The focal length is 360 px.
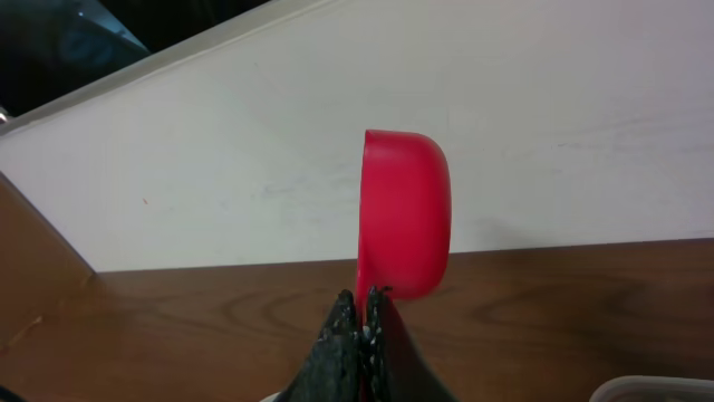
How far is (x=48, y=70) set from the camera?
717 mm

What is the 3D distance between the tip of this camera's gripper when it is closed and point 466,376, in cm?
32.9

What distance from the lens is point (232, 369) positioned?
480 mm

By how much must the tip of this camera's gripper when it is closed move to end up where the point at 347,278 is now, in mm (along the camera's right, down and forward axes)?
(-9, 87, 461)

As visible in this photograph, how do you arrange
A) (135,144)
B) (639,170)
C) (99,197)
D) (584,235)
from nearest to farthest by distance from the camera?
(639,170) → (584,235) → (135,144) → (99,197)

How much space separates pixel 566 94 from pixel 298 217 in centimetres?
39.4

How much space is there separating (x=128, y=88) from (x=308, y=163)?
0.985ft

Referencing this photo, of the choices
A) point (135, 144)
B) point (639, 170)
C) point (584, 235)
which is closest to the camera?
point (639, 170)

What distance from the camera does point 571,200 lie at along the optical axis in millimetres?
431

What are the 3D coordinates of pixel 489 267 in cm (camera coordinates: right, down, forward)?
(18.1, 9.1, 48.0)

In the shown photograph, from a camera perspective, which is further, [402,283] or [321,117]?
[321,117]

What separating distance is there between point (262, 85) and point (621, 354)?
489mm

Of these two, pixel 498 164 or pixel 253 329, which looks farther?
pixel 253 329

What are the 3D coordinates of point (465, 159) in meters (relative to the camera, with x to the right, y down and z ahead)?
(0.137, -0.049, 0.442)

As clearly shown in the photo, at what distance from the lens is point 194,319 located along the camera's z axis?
60.1 centimetres

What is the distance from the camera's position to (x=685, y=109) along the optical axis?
1.139 feet

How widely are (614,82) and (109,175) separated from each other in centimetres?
77.8

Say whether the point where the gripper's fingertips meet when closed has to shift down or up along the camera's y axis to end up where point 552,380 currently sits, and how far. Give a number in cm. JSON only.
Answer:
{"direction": "down", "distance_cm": 13.5}

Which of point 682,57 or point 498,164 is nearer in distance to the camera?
point 682,57

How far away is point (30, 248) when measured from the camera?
799 millimetres

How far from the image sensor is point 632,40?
331 mm

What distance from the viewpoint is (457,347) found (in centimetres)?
39.7

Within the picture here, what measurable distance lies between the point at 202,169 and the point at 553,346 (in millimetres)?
533

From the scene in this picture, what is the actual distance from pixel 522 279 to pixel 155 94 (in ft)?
1.864

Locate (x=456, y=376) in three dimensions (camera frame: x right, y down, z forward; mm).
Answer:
(106, 183, 369)

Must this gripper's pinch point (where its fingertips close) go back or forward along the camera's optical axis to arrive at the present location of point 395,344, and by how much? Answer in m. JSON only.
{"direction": "back", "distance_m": 0.025}

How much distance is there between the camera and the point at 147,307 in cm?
68.2
